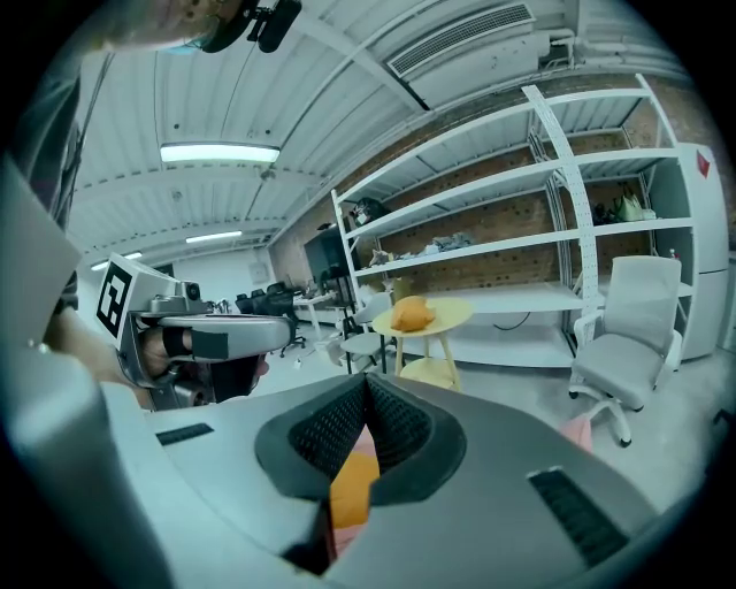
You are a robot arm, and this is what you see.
The z-distance from the camera to the point at (473, 315) is 1.74 m.
The estimated depth of the point at (225, 282) from the camera is 4.37 m.
From the camera's viewpoint, the farther of the point at (247, 236) and the point at (305, 163) is the point at (247, 236).
The camera sees the point at (459, 165) at a depth of 1.37 m.
